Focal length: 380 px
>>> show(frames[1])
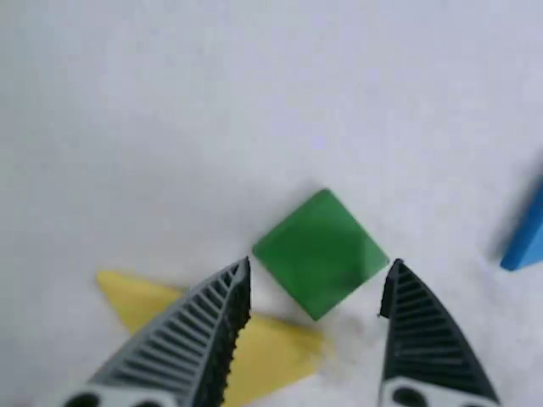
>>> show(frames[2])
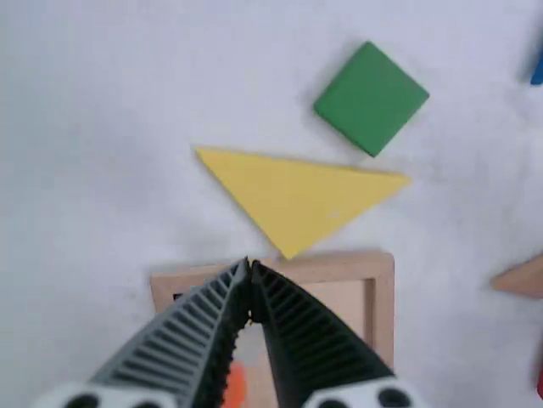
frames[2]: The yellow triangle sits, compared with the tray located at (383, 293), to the left in the photo.
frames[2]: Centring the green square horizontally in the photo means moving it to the left.
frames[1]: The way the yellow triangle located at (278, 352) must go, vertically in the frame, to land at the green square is up.
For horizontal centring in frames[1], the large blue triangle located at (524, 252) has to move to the left.
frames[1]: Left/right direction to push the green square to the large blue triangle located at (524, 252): right.
